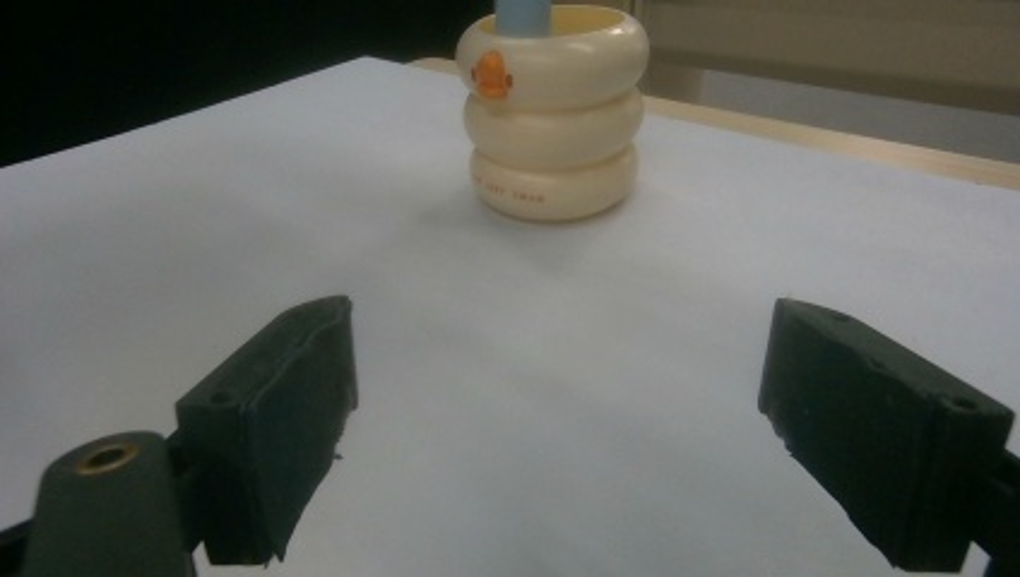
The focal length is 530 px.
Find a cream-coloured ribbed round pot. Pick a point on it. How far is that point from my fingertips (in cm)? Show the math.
Where the fingertips would meet: at (550, 318), depth ≈ 11.2 cm
Cream-coloured ribbed round pot: at (554, 106), depth ≈ 26.4 cm
Forward = object depth - fingertip depth = 26.4 - 11.2 = 15.2 cm
Right of the fingertips ≈ 1.4 cm
Down from the fingertips ≈ -9.8 cm
Total distance = √(forward² + right² + down²) = √(15.2² + 1.4² + (-9.8)²) = 18.1 cm
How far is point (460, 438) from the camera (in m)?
0.195
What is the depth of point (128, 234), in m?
0.323
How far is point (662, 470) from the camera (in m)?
0.181
